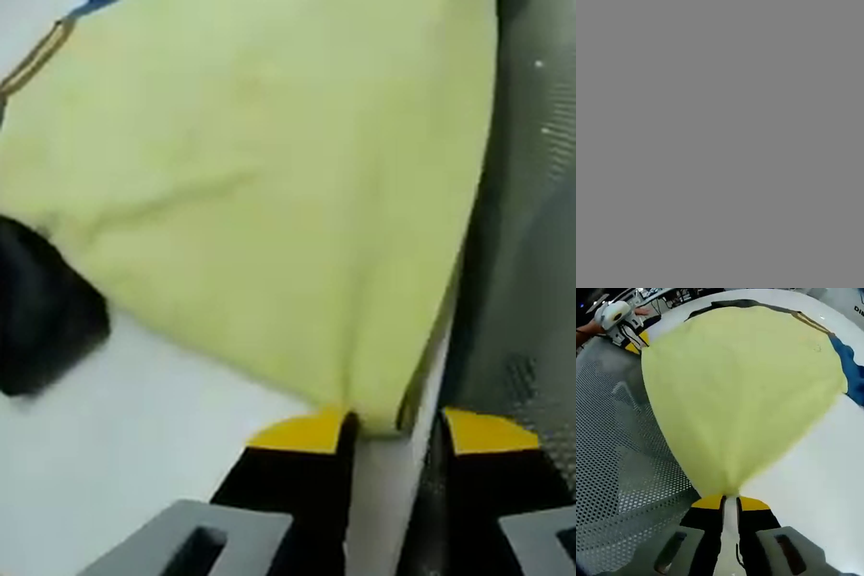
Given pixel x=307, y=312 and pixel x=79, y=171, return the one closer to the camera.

pixel x=307, y=312

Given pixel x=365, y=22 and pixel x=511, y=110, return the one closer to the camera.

pixel x=511, y=110

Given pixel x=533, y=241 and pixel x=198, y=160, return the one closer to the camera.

pixel x=533, y=241

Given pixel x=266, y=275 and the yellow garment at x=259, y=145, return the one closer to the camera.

pixel x=266, y=275

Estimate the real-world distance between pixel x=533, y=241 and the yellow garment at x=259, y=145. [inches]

5.3 inches

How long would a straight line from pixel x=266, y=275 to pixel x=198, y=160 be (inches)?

3.1 inches

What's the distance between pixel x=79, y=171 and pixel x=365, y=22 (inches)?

8.0 inches

